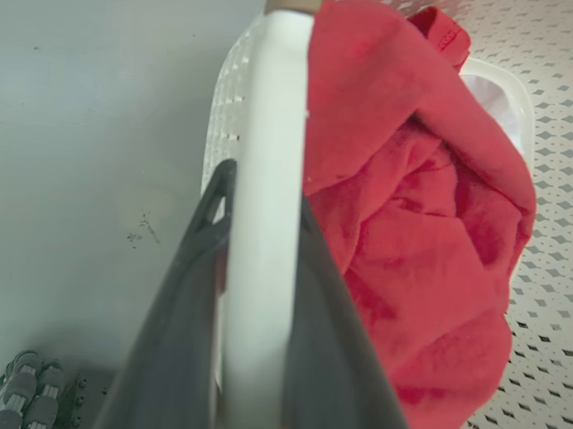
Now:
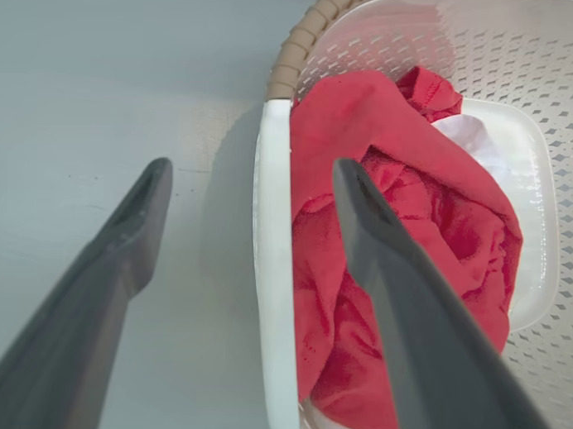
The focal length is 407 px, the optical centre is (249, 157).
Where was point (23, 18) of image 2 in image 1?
out of view
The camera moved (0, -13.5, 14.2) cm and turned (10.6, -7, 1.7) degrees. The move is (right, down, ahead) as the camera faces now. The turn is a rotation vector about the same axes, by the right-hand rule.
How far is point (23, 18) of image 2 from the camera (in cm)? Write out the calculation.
Same point in image 1: out of view, so can't triangulate
Estimated depth ≈ 26.1 cm
